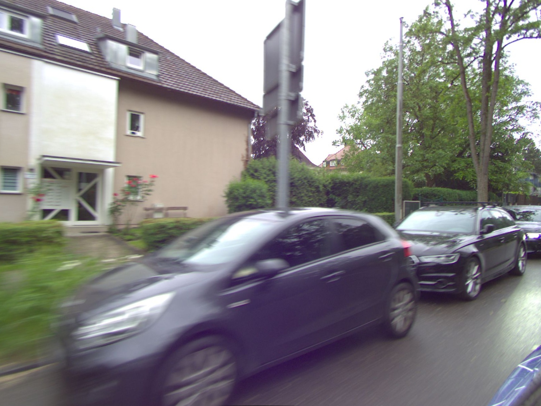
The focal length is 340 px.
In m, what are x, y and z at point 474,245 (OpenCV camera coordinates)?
(3.29, 0.65, 5.54)

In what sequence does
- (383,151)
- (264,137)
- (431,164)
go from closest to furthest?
(383,151)
(431,164)
(264,137)

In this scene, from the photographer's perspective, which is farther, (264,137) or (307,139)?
(307,139)

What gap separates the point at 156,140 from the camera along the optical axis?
14.7 metres

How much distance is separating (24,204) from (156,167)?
513 centimetres

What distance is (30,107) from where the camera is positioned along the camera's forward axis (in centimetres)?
1121

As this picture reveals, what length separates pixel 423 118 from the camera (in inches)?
1064

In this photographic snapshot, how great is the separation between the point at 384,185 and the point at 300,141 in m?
38.6

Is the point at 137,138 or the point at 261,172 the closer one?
the point at 137,138

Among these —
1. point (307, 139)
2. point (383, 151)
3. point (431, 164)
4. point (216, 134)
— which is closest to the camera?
point (216, 134)

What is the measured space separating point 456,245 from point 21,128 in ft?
42.8

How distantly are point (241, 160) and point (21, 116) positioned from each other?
9561mm

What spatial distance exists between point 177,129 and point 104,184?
4153mm

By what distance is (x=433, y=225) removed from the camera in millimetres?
7088

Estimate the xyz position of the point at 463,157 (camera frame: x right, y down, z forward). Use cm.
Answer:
(1463, -330, 2597)

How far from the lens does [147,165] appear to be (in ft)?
47.4

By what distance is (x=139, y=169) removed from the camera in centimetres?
1422

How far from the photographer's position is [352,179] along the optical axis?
19.3 metres

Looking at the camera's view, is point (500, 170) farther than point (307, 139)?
No

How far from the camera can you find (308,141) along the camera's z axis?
55915mm

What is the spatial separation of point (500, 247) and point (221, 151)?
12928 mm

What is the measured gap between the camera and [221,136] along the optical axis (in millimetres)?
16840

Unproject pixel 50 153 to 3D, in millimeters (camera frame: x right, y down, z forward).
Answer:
(-7786, -1696, 11620)
